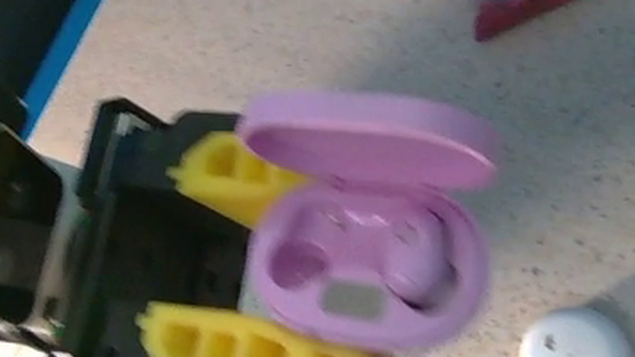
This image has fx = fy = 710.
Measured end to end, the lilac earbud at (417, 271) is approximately 22 mm.
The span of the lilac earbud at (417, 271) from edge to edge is 14 mm.
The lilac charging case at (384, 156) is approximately 53 mm in width.
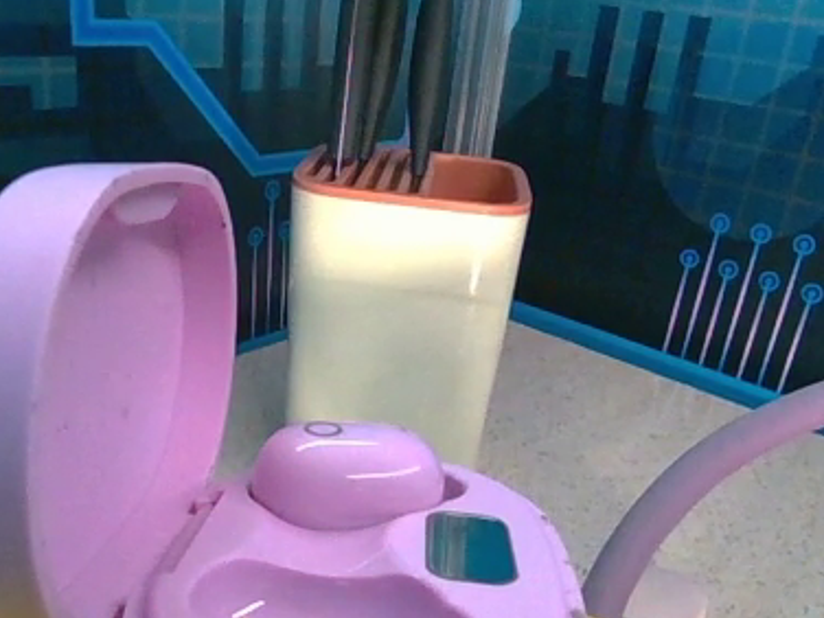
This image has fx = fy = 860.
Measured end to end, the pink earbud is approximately 20 mm.
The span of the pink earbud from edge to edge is 11 mm.
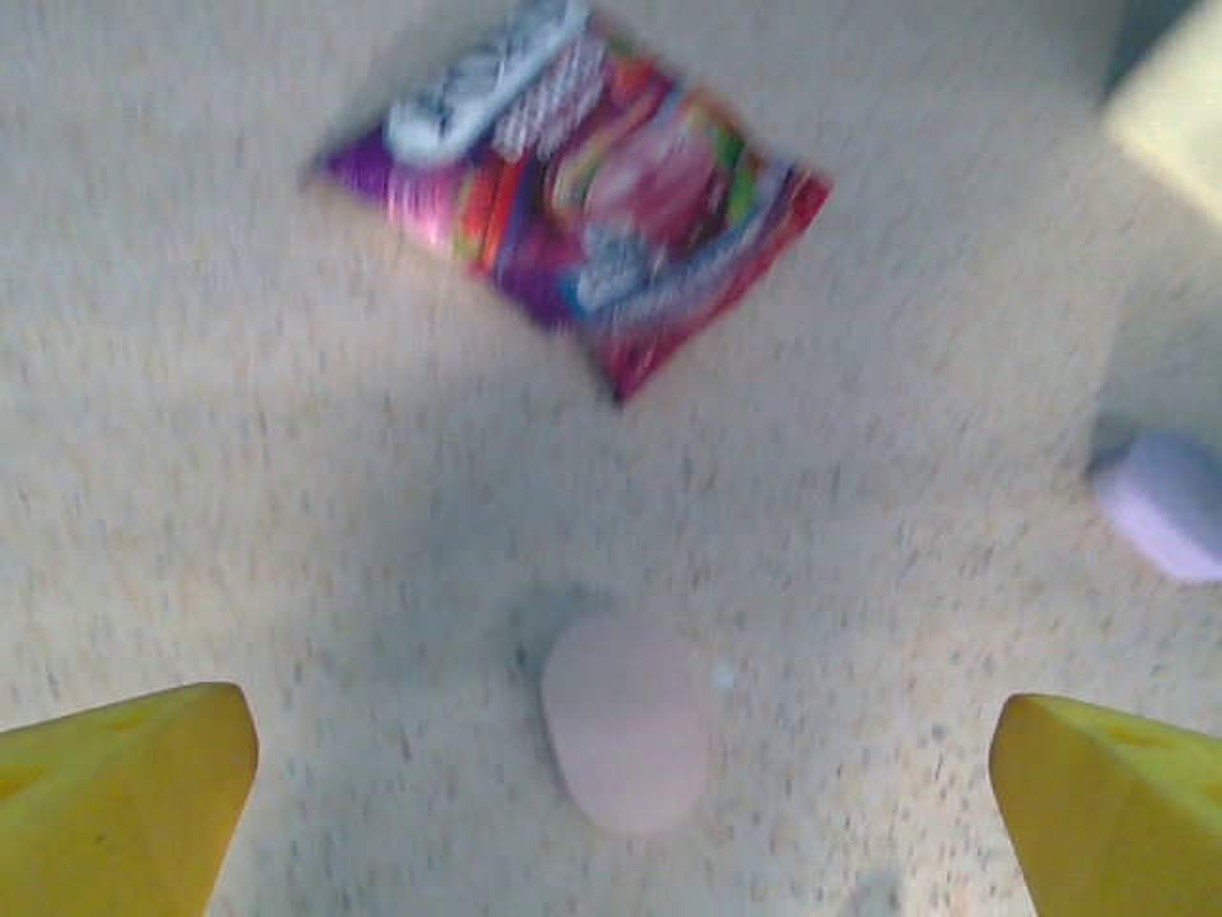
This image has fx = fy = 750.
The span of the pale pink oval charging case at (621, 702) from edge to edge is 47 mm.
